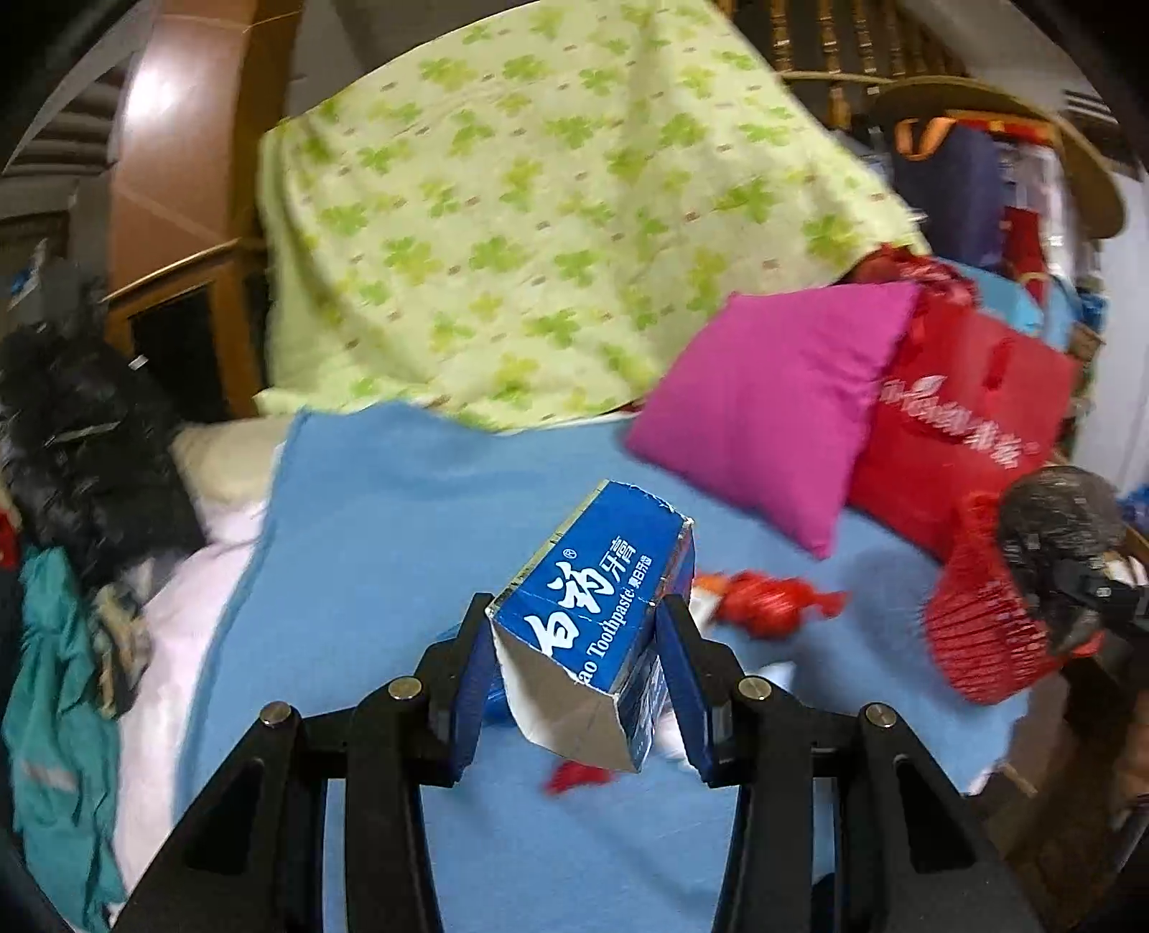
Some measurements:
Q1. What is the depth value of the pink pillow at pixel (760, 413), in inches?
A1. approximately 19.5 in

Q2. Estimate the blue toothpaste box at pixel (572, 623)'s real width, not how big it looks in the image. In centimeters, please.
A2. approximately 4.3 cm

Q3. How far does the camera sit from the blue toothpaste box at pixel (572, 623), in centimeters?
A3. approximately 10.7 cm

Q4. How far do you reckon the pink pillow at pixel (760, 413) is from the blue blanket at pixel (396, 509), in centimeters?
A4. approximately 47.7 cm

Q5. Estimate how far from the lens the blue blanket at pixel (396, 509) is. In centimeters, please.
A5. approximately 54.9 cm

